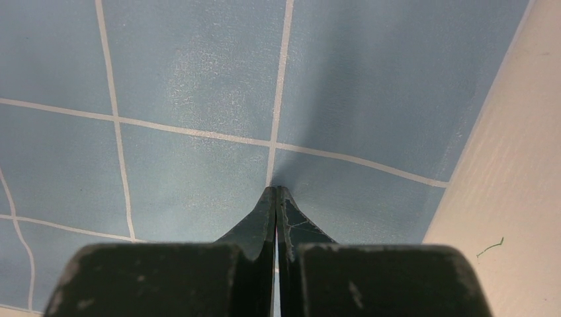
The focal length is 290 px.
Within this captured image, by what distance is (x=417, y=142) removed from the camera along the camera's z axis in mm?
131

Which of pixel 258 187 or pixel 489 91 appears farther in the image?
pixel 258 187

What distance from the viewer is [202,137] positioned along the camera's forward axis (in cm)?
14.5

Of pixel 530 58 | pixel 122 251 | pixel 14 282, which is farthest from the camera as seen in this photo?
pixel 14 282

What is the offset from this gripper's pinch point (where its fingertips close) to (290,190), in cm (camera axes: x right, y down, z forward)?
(0.8, 0.0, 0.1)

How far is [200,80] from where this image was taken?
13.3 cm

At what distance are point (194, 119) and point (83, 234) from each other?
0.12 meters

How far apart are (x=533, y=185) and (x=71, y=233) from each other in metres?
0.27

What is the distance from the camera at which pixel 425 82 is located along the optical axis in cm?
12.0

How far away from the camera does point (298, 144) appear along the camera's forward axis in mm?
139

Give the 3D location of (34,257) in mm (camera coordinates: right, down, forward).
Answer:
(-174, 70, 202)

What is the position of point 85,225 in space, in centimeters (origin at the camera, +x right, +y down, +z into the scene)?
(-12.6, 4.3, 18.3)

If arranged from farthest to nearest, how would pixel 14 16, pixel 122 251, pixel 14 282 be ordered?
pixel 14 282, pixel 14 16, pixel 122 251

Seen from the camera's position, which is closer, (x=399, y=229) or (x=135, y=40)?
(x=135, y=40)

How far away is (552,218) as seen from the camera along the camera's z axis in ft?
0.46

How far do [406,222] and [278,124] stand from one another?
0.09 m

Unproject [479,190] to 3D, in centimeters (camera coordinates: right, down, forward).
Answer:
(9.7, 1.5, 13.7)

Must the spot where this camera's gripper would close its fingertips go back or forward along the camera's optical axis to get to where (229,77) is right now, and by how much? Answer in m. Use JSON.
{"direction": "back", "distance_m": 0.019}

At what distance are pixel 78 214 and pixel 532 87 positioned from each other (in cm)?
24.8

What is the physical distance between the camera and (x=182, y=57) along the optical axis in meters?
0.13

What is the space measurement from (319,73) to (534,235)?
137mm

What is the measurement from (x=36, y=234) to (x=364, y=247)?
0.783 feet

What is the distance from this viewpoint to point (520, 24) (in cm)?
10.7

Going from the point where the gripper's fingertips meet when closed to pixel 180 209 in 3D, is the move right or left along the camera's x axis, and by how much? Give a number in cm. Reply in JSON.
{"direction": "left", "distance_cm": 5.6}

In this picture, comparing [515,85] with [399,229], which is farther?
[399,229]

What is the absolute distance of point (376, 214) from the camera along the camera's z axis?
0.15 metres

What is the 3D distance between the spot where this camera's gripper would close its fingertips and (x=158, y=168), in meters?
0.07
